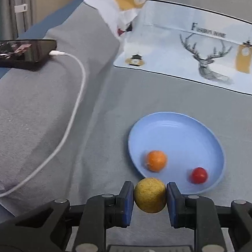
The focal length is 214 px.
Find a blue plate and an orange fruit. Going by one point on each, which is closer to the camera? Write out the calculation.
Blue plate: at (171, 129), depth ≈ 46.4 cm
Orange fruit: at (156, 160), depth ≈ 37.1 cm
Depths: 37.1 < 46.4
Answer: orange fruit
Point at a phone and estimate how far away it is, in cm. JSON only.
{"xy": [12, 53], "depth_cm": 26.7}
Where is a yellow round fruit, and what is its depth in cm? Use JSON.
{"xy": [150, 195], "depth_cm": 12.8}
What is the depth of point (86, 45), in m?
0.379
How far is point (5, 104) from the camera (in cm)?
21.4
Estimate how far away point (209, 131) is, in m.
0.460
